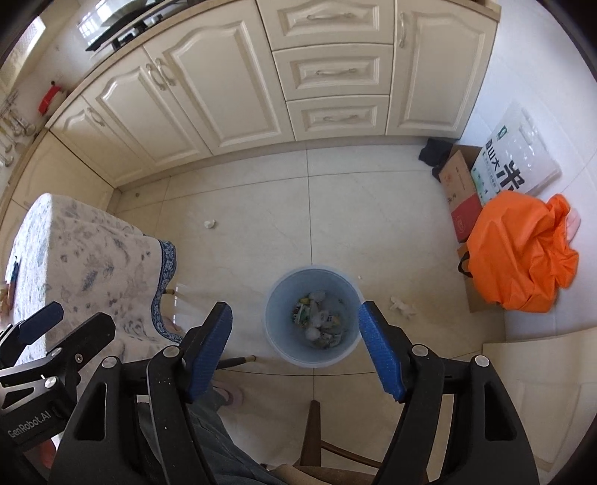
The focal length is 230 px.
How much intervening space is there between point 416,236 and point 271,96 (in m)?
0.717

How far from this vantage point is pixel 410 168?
848mm

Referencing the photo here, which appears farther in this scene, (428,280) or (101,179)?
(101,179)

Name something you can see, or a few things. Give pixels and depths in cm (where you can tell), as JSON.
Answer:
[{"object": "cardboard box", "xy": [460, 186], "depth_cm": 63.9}, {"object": "pale tiled floor", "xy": [373, 208], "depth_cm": 81.3}, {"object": "light blue trash bin", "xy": [278, 328], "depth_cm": 55.9}, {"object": "orange bag", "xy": [518, 257]}, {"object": "large white rice sack", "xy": [518, 160]}, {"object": "wooden chair", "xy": [313, 425], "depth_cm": 45.6}]

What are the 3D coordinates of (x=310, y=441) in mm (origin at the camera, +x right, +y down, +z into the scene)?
(40, 440, 378)

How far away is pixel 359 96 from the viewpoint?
2.177 ft

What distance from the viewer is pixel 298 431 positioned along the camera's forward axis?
583 millimetres

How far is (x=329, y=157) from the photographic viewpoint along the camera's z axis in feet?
3.045

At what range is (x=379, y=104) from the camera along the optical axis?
68.9 centimetres

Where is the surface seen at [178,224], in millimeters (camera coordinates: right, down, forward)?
(-521, -96, 951)

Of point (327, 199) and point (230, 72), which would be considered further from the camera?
point (327, 199)

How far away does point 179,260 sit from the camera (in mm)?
882

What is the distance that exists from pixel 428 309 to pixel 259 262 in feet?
2.021

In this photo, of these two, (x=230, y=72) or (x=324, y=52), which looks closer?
(x=324, y=52)

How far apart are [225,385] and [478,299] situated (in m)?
0.910

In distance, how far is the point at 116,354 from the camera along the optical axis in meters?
0.193

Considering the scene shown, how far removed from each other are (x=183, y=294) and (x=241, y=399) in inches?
17.85

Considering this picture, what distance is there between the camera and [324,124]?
2.638ft
